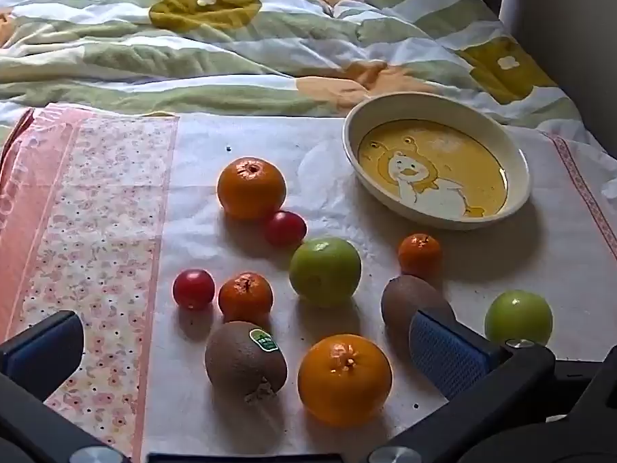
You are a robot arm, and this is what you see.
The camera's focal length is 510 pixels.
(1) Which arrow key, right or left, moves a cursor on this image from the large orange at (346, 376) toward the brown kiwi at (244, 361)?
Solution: left
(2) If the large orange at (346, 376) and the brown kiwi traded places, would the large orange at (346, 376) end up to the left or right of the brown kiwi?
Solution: left
